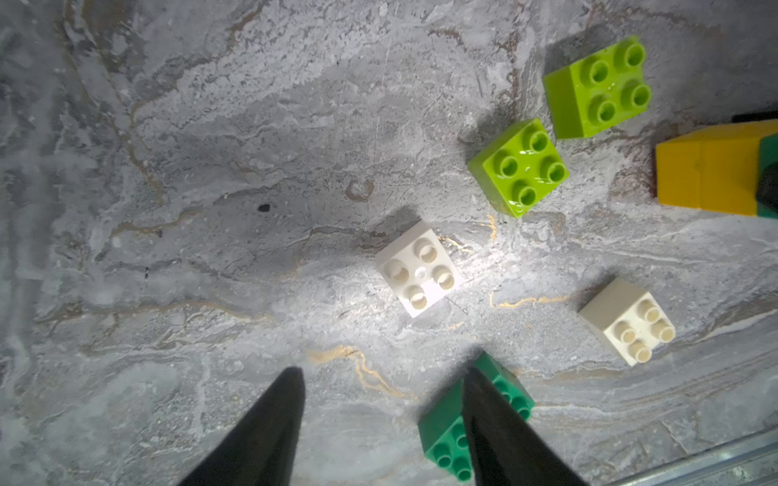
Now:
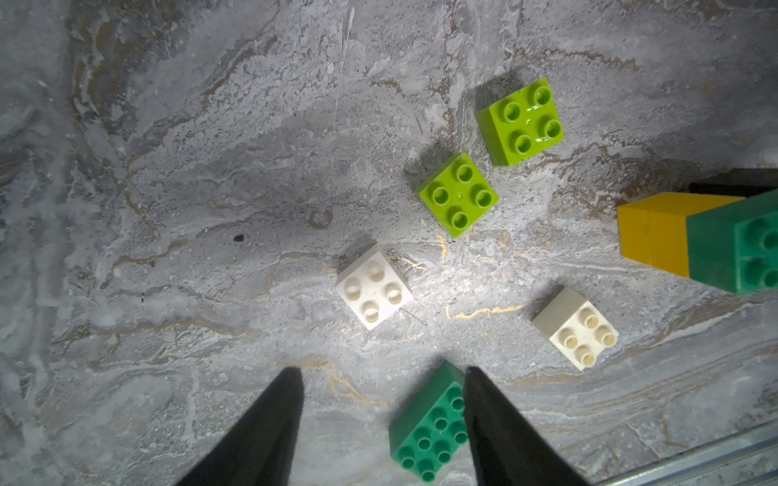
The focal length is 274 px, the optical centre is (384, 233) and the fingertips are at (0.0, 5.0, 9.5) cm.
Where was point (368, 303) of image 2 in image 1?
[414, 287]
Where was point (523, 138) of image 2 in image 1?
[606, 104]
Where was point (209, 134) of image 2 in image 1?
[234, 80]
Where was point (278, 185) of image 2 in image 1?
[314, 148]
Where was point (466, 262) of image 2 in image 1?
[517, 246]
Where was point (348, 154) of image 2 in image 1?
[396, 115]
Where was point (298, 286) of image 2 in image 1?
[329, 266]
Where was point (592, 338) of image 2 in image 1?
[647, 332]
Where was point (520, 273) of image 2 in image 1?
[572, 260]
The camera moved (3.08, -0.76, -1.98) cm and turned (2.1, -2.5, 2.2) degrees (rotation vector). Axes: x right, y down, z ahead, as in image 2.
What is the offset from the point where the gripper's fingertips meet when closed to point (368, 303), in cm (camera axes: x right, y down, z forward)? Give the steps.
Match in image 1: (414, 287)
Lens distortion: small
Without the rotation = (414, 287) rotated by (-2.1, 2.5, -2.2) degrees = (429, 296)
Disparity in x = 429 - 368 = 61 px
Pixels from centre = 429 - 384 = 45 px
Depth = (focal length × move right - pixels from centre × move ahead) / disparity = (274 × 3.08 - 45 × (-1.98)) / 61 = (843.92 - (-89.1)) / 61 = 933.02 / 61 = 15.3 cm
Right of the camera ≈ -0.9 cm
Down from the camera ≈ 3.6 cm
From the fingertips = (right, down, depth) - fingertips = (-0.9, 3.6, 15.3) - (0.0, 5.0, 9.5) = (-0.9, -1.4, 5.8) cm
Between the fingers? no
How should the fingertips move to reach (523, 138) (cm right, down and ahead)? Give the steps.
Match in image 1: (606, 104)
Lens distortion: small
Without the rotation = (606, 104) rotated by (-2.1, 2.5, -2.2) degrees = (617, 103)
Disparity in x = 617 - 523 = 94 px
Pixels from centre = 617 - 384 = 233 px
Depth = (focal length × move right - pixels from centre × move ahead) / disparity = (274 × 3.08 - 233 × (-1.98)) / 94 = (843.92 - (-461.34)) / 94 = 1305.26 / 94 = 13.9 cm
Right of the camera ≈ 7.1 cm
Down from the camera ≈ -4.5 cm
From the fingertips = (right, down, depth) - fingertips = (7.1, -4.5, 13.9) - (0.0, 5.0, 9.5) = (7.1, -9.5, 4.4) cm
Between the fingers? no
